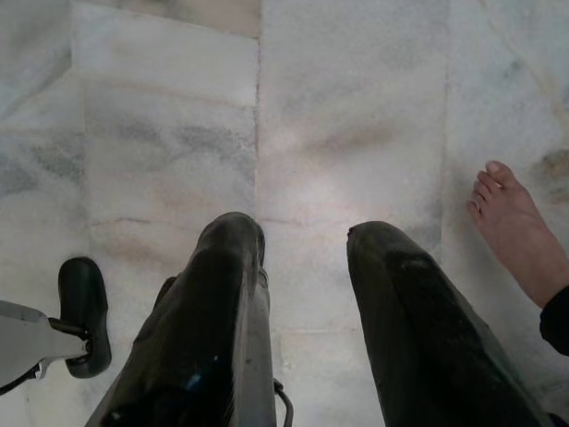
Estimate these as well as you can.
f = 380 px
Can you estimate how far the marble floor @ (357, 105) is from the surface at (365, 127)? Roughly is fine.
4 cm
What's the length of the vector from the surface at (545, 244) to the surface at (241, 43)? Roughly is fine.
58 cm
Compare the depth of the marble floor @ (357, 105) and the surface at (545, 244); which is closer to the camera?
the surface at (545, 244)
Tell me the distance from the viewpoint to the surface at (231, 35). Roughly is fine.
65 cm
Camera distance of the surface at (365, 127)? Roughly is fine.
67 cm
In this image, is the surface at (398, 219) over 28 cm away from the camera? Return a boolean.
true
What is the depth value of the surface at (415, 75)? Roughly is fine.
67 cm
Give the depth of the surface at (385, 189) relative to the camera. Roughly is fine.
67 cm
